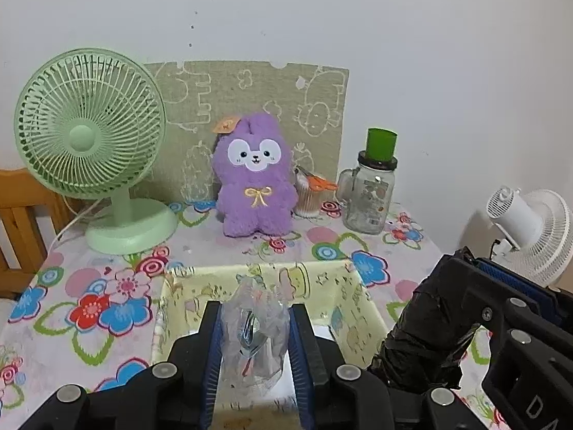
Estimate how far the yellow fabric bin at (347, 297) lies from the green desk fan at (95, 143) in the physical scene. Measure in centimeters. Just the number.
35.1

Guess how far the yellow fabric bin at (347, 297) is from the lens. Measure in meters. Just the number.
0.318

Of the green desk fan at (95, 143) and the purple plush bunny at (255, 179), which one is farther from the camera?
purple plush bunny

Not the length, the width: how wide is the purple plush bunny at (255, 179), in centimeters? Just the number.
13.2

